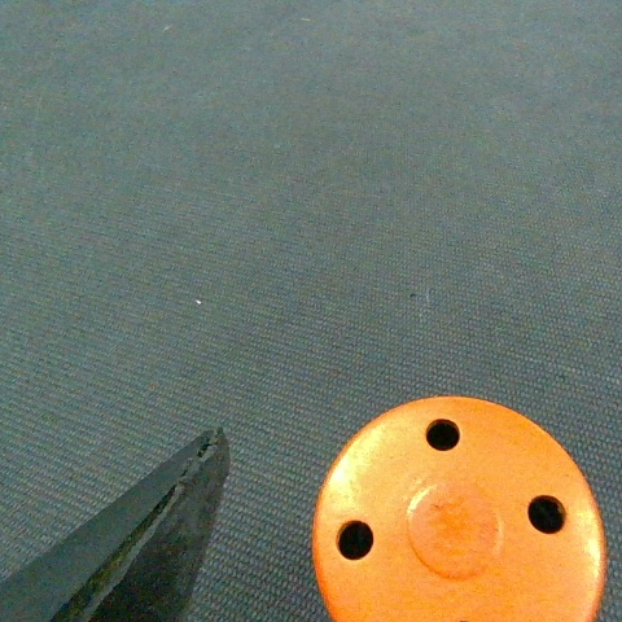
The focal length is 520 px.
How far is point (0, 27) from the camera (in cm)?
41.6
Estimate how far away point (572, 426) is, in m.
0.177
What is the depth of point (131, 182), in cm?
27.7
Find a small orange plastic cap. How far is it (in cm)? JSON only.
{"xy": [456, 515], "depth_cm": 8.7}
